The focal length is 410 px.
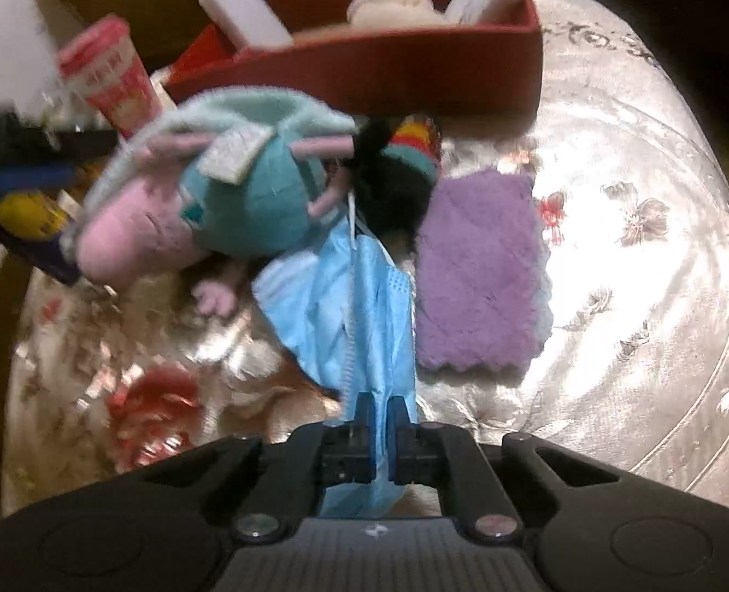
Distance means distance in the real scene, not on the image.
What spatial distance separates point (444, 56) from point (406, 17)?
0.217 feet

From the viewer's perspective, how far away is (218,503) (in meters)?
0.063

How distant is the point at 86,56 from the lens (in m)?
0.246

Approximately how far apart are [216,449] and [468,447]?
0.184 ft

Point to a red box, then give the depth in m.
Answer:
[372,66], 0.234 m

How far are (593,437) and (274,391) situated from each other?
6.52 inches

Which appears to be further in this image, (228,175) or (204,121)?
(204,121)

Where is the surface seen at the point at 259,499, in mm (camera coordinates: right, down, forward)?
(-18, 34, 62)

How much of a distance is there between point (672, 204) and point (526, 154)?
0.324ft

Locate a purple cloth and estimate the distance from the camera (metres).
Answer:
(481, 269), 0.188 metres

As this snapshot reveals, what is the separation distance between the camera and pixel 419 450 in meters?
0.091

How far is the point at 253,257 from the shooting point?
227mm

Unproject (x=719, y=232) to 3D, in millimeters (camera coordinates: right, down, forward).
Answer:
(213, -41, 173)

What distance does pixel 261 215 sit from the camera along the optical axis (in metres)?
0.201

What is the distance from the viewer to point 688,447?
141 millimetres

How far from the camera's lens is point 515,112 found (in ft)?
0.788

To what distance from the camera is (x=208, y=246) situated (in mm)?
225

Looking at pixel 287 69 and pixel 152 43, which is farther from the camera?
pixel 152 43

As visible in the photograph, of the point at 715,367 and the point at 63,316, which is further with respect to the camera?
the point at 63,316

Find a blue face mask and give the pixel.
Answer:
(350,302)
